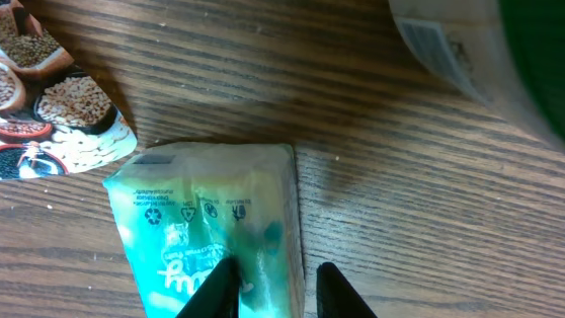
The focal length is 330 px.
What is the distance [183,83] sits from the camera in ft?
0.329

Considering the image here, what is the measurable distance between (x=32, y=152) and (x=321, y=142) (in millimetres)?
86

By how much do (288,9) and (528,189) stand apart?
9.2 centimetres

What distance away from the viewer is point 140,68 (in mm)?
100

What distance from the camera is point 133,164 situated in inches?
3.75

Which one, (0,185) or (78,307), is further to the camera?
(78,307)

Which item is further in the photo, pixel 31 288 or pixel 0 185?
pixel 31 288

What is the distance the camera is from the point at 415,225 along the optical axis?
113 mm

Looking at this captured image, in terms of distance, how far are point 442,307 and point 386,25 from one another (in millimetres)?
107

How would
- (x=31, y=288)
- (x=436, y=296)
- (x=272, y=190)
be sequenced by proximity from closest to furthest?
(x=272, y=190)
(x=436, y=296)
(x=31, y=288)

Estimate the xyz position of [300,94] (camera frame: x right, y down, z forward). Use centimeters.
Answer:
(0.5, -1.9, 9.8)

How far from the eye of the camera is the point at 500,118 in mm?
94

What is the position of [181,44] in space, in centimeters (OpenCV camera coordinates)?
(-2.9, -3.4, 9.5)

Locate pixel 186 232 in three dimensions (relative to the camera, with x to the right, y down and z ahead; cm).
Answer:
(-2.6, 2.0, 9.0)

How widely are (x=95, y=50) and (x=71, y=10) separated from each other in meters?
0.012

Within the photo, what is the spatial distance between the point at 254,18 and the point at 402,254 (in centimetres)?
9.4

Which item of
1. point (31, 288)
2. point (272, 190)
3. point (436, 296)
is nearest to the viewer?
point (272, 190)

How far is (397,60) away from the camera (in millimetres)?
90

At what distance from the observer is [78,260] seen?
0.454 ft

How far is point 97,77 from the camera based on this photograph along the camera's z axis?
0.103 meters

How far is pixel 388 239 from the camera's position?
0.116 meters

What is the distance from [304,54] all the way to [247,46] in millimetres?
16

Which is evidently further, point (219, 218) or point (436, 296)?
point (436, 296)
